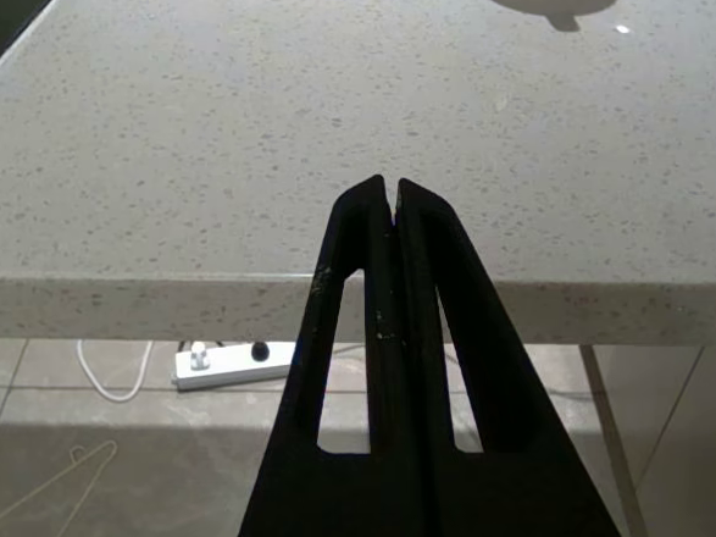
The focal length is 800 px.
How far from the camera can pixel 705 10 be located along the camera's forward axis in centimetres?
51.7

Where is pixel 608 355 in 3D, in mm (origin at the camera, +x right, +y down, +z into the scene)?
(380, 133, 1236)

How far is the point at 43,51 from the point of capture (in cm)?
46.2

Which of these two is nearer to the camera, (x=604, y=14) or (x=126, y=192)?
(x=126, y=192)

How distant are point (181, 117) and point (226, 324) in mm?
130

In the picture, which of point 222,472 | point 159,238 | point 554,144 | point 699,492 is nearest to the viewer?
point 159,238

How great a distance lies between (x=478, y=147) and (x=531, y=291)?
9.7cm

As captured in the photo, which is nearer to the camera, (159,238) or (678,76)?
(159,238)

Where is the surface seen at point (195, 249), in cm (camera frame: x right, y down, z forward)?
(-7.1, -0.8, 34.0)

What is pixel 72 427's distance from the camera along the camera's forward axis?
127.6 cm

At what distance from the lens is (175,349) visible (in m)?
1.384

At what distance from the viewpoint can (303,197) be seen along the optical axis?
1.209 feet

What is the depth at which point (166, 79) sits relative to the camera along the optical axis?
44.2cm

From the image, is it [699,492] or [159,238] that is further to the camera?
[699,492]

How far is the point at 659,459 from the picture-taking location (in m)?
1.044

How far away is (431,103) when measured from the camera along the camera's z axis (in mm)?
429

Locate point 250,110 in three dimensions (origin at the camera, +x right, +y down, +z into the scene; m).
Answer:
(-0.058, -0.084, 0.421)

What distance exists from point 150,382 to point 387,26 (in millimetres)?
985

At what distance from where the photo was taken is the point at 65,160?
15.12 inches

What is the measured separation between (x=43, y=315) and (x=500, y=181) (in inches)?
8.57

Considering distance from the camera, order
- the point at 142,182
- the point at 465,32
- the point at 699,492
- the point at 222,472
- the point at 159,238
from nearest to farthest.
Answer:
the point at 159,238 → the point at 142,182 → the point at 465,32 → the point at 699,492 → the point at 222,472

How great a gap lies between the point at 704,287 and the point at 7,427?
47.59 inches

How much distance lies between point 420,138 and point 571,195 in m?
0.081
